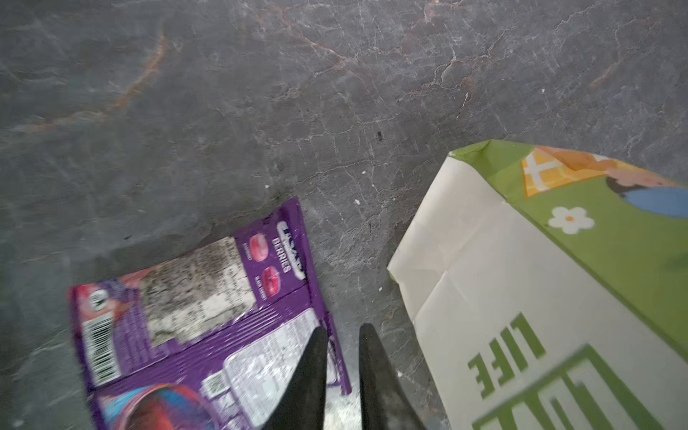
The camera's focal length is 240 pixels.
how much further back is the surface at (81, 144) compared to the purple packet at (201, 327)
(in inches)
1.0 inches

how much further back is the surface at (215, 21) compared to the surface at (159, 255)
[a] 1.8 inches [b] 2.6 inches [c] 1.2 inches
[c] 1.2 inches

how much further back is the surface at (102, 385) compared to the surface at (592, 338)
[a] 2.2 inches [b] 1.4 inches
[a] 2.2 inches

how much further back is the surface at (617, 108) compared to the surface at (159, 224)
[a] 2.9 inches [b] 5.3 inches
[b] 5.3 inches

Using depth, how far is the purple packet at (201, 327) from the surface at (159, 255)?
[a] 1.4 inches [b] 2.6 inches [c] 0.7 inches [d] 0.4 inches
[b] 2.6 inches

